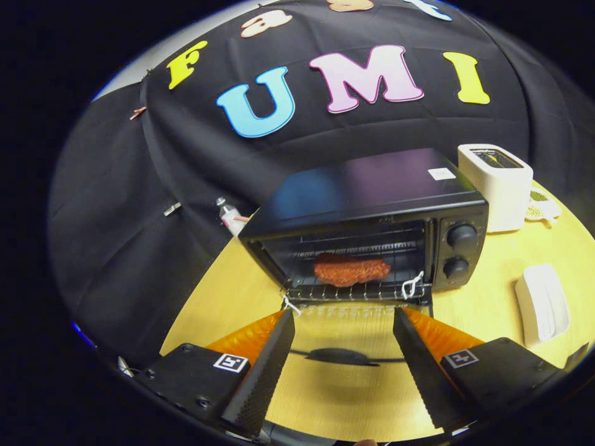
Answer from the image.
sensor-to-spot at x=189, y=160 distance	84.8 centimetres
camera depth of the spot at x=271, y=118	69.0 centimetres
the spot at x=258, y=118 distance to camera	70.1 centimetres
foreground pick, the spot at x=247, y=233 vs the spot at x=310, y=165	the spot at x=247, y=233
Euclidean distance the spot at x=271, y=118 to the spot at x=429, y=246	74.9 centimetres
